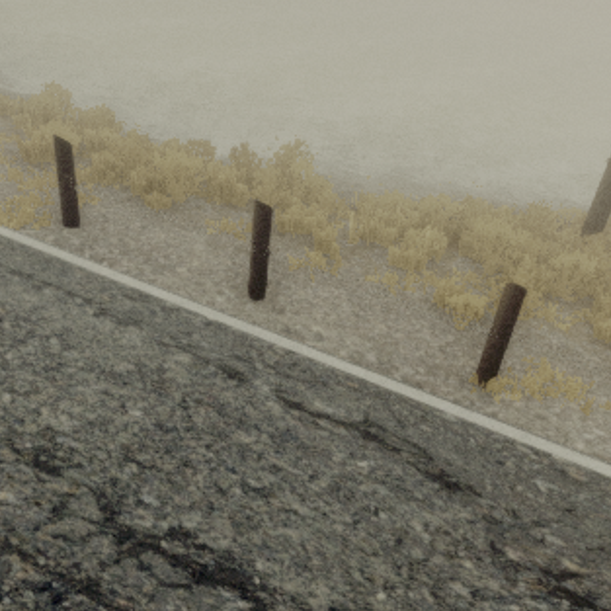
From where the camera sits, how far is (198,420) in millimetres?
4517

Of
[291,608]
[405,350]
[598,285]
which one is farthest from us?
[598,285]

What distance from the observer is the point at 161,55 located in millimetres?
19078

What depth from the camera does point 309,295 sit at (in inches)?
269

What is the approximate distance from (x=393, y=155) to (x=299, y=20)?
65.3 feet

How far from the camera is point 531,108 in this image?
64.1 feet

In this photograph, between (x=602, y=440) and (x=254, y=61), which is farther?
(x=254, y=61)

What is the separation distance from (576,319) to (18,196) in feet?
22.9

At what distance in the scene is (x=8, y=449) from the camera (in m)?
4.02

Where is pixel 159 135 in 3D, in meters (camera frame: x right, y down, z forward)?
(-2.67, -3.05, 12.00)

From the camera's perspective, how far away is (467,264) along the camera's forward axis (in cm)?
808

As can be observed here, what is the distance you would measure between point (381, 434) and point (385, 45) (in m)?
25.3

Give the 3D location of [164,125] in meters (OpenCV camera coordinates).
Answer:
(-2.69, -3.39, 12.63)

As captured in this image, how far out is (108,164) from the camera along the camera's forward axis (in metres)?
9.03

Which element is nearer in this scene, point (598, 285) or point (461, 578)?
point (461, 578)

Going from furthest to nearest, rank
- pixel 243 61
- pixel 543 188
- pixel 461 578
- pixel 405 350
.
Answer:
pixel 243 61 > pixel 543 188 > pixel 405 350 > pixel 461 578

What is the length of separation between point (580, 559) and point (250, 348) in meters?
3.08

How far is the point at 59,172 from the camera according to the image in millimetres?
7242

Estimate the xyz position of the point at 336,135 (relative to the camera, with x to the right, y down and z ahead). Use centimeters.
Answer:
(69, -351, 1367)

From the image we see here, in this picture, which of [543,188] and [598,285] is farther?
[543,188]

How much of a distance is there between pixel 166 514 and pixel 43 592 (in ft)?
2.58

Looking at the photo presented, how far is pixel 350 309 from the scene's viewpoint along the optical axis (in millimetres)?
6682
